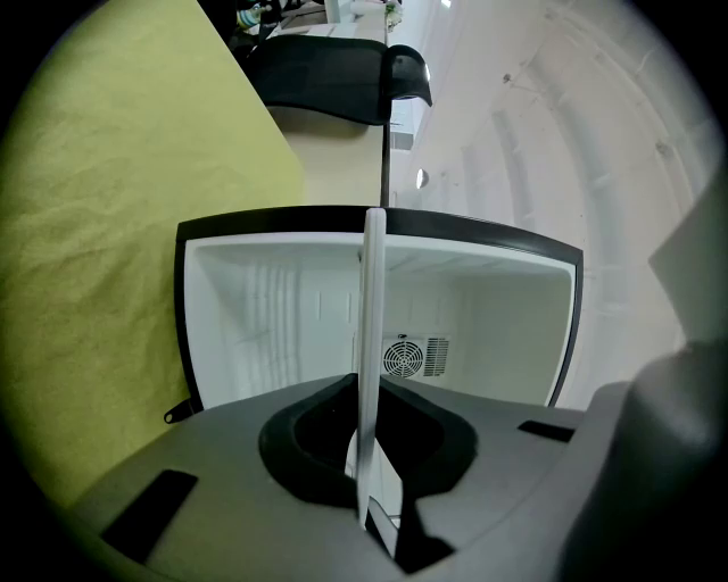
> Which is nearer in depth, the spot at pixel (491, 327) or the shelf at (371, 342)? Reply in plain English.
Should be the shelf at (371, 342).
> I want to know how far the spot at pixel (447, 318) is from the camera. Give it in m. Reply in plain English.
Somewhere near 0.332 meters.
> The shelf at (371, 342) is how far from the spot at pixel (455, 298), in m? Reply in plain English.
About 0.305 meters apart.
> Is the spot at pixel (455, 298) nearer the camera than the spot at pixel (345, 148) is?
Yes
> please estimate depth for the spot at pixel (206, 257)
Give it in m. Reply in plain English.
That's 0.145 meters.
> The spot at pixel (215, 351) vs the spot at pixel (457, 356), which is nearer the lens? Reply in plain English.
Pretty sure it's the spot at pixel (215, 351).
